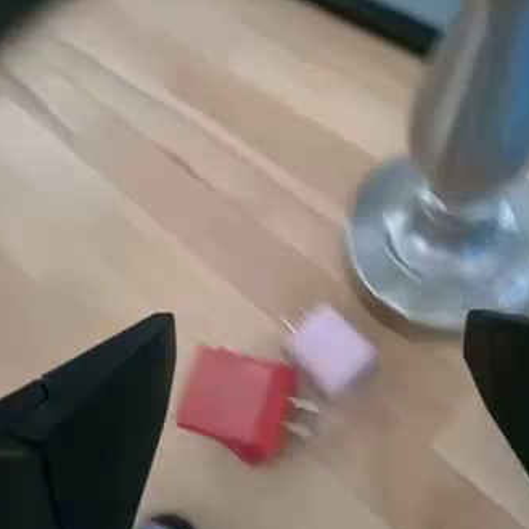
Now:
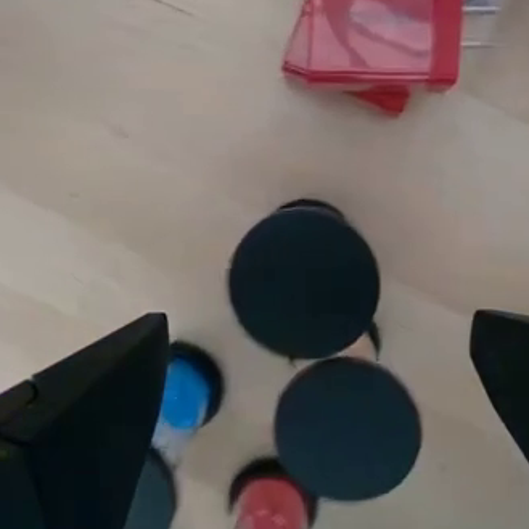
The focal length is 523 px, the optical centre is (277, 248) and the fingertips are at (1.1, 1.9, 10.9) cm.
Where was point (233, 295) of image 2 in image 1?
out of view
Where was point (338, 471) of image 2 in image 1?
out of view
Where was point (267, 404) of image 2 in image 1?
out of view
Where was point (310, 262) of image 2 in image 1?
out of view
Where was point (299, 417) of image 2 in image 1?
out of view
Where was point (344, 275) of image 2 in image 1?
out of view
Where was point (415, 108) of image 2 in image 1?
[275, 464]
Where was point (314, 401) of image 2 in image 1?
out of view
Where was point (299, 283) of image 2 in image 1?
out of view
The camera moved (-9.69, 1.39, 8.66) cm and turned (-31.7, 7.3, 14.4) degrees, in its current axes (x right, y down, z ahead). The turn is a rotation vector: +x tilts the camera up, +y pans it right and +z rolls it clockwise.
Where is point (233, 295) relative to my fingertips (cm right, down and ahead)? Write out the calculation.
Match in image 1: out of view, so can't triangulate
Depth ≈ 15.8 cm
Right of the camera = (x - centre x) · depth / focal length = (233 - 277) · 15.8 / 523 = -1.3 cm
Down from the camera = (y - centre y) · depth / focal length = (295 - 248) · 15.8 / 523 = 1.4 cm
From the fingertips = (right, down, depth) - fingertips = (-1.3, 1.4, 15.8) - (1.1, 1.9, 10.9) = (-2.4, -0.5, 4.9) cm
Would closing now pinch that exact spot? no
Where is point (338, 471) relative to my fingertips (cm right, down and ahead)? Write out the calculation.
Match in image 1: out of view, so can't triangulate
Depth ≈ 16.2 cm
Right of the camera = (x - centre x) · depth / focal length = (338 - 277) · 16.2 / 523 = 1.9 cm
Down from the camera = (y - centre y) · depth / focal length = (471 - 248) · 16.2 / 523 = 6.9 cm
From the fingertips = (right, down, depth) - fingertips = (1.9, 6.9, 16.2) - (1.1, 1.9, 10.9) = (0.8, 5.0, 5.3) cm
Would closing now pinch that exact spot? no
